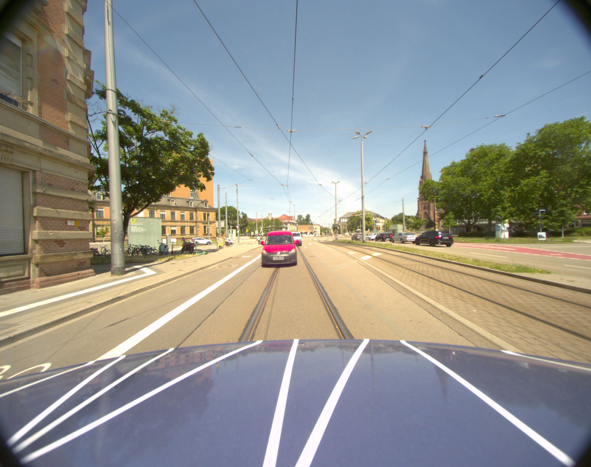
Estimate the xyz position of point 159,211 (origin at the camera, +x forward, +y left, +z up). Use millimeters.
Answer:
(58370, 38736, 6948)

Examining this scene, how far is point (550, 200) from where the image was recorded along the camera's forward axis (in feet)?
110

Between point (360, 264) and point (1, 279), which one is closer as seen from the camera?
point (1, 279)

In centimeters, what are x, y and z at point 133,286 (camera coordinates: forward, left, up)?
(679, 535, -167)

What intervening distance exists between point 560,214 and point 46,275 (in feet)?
170

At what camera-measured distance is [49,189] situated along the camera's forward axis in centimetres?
629

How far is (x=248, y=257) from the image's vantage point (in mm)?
16189

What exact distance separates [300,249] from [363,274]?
46.9 ft

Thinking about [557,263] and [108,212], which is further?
[557,263]

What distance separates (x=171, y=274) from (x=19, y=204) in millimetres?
4627

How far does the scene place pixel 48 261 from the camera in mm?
6176

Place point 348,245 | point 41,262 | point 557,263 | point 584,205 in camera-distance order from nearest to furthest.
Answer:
1. point 41,262
2. point 557,263
3. point 348,245
4. point 584,205

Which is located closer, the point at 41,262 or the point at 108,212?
the point at 41,262

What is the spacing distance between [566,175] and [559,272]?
131 ft

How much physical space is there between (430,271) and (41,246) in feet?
42.8

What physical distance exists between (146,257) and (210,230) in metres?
44.3

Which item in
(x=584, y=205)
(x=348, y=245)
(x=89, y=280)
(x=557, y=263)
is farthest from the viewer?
(x=584, y=205)

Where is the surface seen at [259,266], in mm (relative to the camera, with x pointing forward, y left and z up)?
(11068, 1972, -1659)

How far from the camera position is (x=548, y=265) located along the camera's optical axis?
9.99 m

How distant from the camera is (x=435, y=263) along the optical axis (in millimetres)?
10583

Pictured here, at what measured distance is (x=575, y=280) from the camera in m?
6.71

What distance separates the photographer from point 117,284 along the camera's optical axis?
706 cm

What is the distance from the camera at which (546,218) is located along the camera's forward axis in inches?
1320
